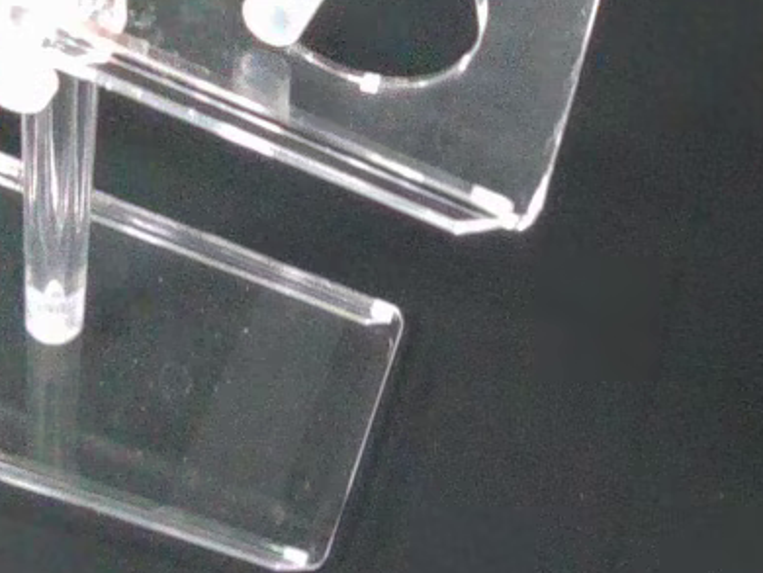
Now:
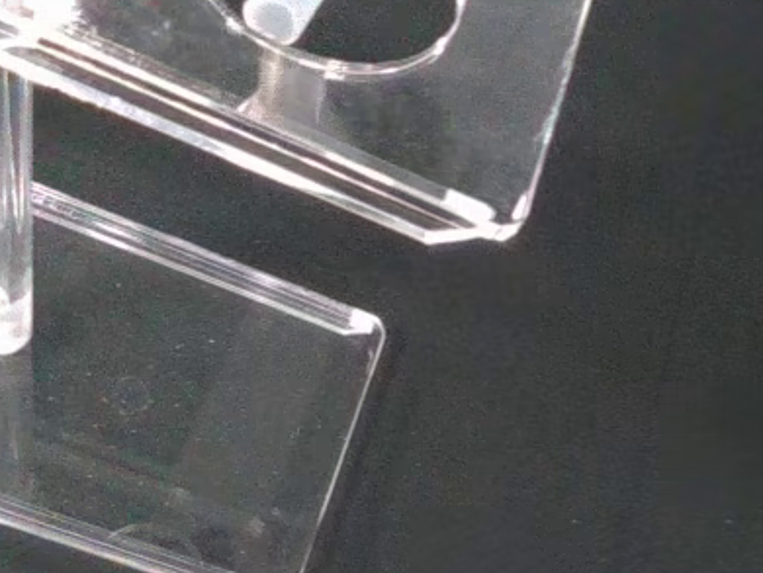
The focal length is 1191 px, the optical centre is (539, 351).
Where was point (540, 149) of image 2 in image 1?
[553, 149]
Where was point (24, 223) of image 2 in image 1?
[83, 223]
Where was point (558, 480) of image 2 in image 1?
[566, 459]
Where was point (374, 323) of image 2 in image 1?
[394, 313]
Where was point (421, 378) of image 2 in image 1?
[439, 365]
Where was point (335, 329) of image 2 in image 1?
[357, 319]
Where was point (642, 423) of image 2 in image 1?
[645, 407]
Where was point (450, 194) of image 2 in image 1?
[475, 189]
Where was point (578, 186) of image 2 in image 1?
[583, 186]
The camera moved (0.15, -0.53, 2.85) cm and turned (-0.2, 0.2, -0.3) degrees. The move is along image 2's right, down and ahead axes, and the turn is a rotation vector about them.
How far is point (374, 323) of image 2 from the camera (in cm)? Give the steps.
Same point in image 1: (394, 313)
Lens distortion: small
Without the rotation = (394, 313) rotated by (0.2, -0.2, 0.3) degrees = (390, 308)
Parallax in x = 390 - 374 = 16 px
Pixels from centre = 390 - 539 = -149 px
Depth = (focal length * move right - pixels from centre * move ahead) / parallax = (1191 * 0.15 - (-149) * 2.85) / 16 = (178.65 - (-424.65)) / 16 = 603.3 / 16 = 37.7 cm
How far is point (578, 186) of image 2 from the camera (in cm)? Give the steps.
Same point in image 1: (583, 186)
Lens distortion: small
Without the rotation = (583, 186) rotated by (0.2, -0.2, 0.3) degrees = (580, 182)
Parallax in y = 182 - 186 = -4 px, too small to triangulate
Estimated depth ~ 44.0 cm
